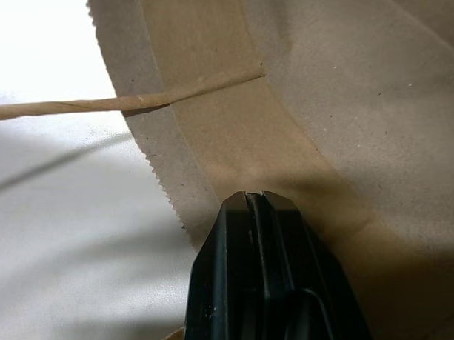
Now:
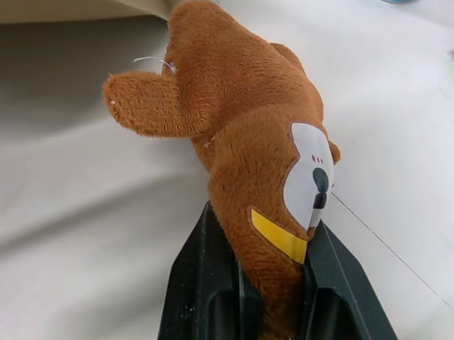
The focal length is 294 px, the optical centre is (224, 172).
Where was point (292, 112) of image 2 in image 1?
out of view
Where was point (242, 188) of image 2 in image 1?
moved
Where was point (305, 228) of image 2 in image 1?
moved
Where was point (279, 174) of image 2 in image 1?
moved
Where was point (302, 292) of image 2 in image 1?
on the gripper
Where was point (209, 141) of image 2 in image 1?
moved
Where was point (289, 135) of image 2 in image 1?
moved
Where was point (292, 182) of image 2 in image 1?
out of view
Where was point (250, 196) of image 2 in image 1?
moved
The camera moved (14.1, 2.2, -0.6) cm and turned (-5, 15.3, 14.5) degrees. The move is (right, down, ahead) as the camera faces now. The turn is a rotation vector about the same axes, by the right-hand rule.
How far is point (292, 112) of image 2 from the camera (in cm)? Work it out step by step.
Same point in image 1: out of view, so can't triangulate
Depth by eye ≈ 8.2 cm
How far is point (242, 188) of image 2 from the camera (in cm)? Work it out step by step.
Same point in image 1: it moved, so can't triangulate
Depth by eye ≈ 6.6 cm
